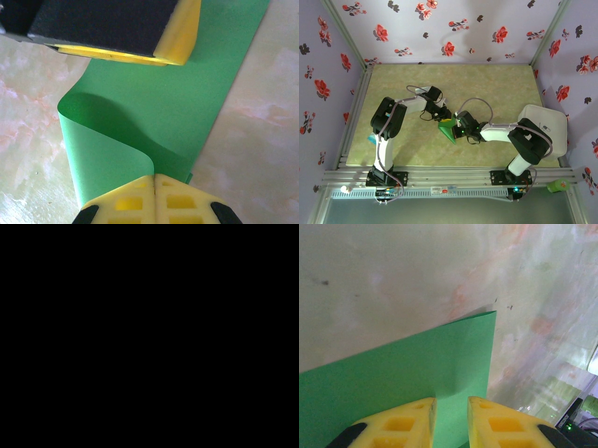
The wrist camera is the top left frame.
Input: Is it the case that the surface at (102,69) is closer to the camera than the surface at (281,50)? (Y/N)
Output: N
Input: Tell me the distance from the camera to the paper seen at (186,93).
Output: I'd say 10.5 cm.
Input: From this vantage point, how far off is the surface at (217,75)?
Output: Roughly 10.1 cm from the viewpoint.
